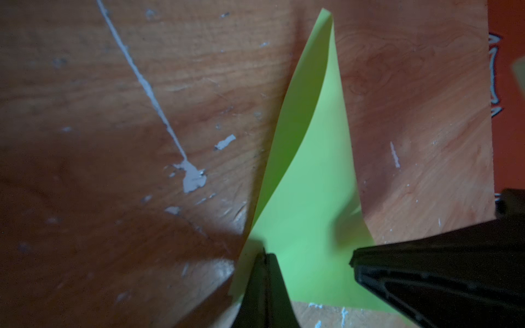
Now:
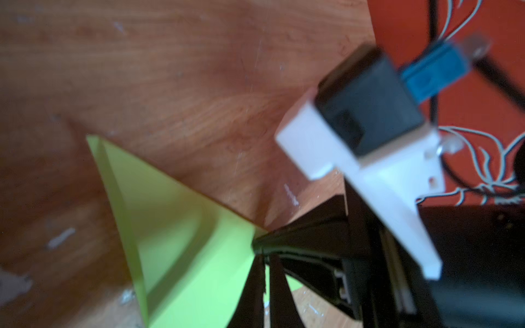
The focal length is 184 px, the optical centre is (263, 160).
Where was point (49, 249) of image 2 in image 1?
[218, 150]
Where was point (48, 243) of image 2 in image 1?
[217, 144]
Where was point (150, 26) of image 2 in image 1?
out of view
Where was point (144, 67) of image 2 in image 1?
out of view
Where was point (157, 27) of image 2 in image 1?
out of view
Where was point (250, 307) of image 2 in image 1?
on the gripper
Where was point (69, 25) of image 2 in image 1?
out of view
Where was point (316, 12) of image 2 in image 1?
out of view
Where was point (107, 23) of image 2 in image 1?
out of view
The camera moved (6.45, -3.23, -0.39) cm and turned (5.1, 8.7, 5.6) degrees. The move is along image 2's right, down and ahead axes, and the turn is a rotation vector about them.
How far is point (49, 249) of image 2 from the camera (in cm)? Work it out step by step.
Same point in image 1: (218, 150)
Lens distortion: small, but non-square pixels can throw off triangulation
Depth ≈ 8.3 cm
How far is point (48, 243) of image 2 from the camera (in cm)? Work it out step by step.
Same point in image 1: (217, 144)
Lens distortion: small
With the camera's turn undone = (217, 144) rotated by (-5.1, -8.7, -5.6) degrees = (185, 166)
Disparity in x = 185 − 48 = 137 px
Pixels from centre = 185 − 263 = -78 px
Depth = (focal length × move right − pixels from centre × move ahead) / disparity = (184 × 6.45 − (-78) × (-0.39)) / 137 = (1186.8 − 30.42) / 137 = 1156.38 / 137 = 8.4 cm
